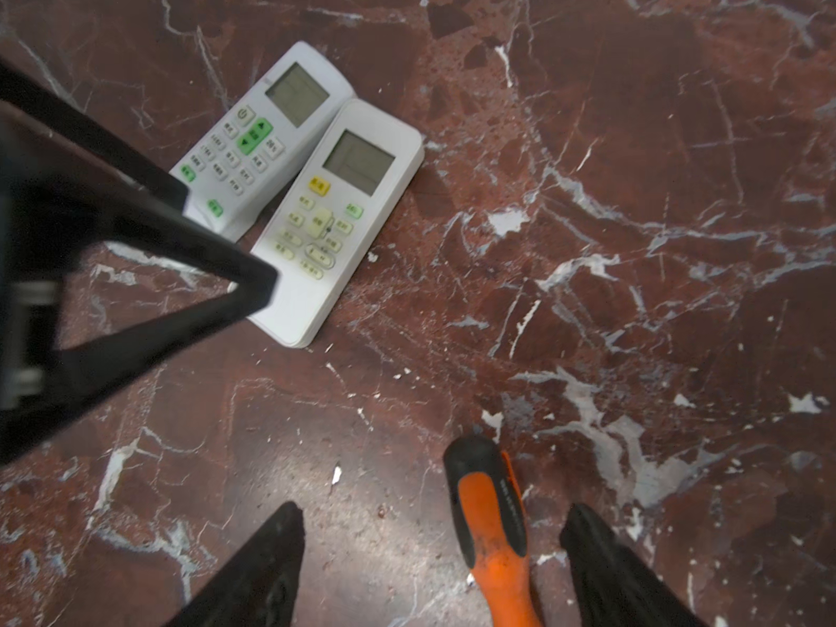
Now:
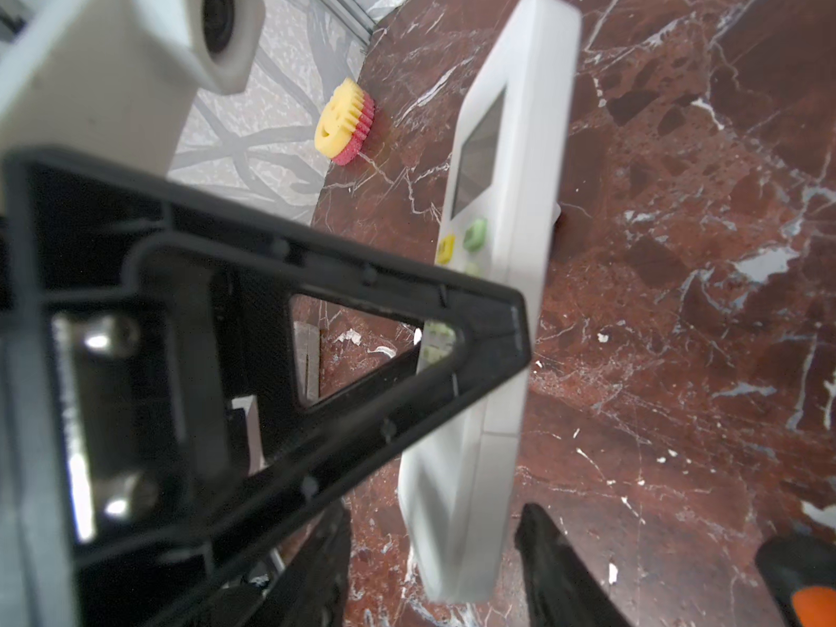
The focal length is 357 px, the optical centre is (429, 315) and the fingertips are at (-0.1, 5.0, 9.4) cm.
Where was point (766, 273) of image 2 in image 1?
[506, 229]
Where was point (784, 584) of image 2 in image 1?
[456, 472]
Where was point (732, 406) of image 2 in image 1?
[458, 335]
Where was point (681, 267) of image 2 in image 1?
[451, 206]
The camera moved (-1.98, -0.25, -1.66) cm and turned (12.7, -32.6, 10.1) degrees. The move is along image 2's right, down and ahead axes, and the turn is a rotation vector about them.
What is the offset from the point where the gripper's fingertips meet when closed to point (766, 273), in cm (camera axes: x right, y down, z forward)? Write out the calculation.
Match in image 1: (506, 229)
Lens distortion: small, but non-square pixels can throw off triangulation
Depth by eye ≈ 16.6 cm
Right of the camera = (x − centre x) × depth ÷ focal length = (766 − 429) × 16.6 ÷ 357 = 15.7 cm
Down from the camera = (y − centre y) × depth ÷ focal length = (273 − 315) × 16.6 ÷ 357 = -2.0 cm
Offset = (right, down, depth) − fingertips = (15.7, -2.0, 16.6) − (-0.1, 5.0, 9.4) = (15.8, -7.0, 7.2) cm
Between the fingers? no
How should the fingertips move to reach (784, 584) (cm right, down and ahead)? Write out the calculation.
Match in image 1: (456, 472)
Lens distortion: small, but non-square pixels can throw off triangulation
Depth by eye ≈ 12.3 cm
Right of the camera ≈ 12.3 cm
Down from the camera ≈ 8.7 cm
Offset = (right, down, depth) − fingertips = (12.3, 8.7, 12.3) − (-0.1, 5.0, 9.4) = (12.4, 3.7, 2.9) cm
Between the fingers? no
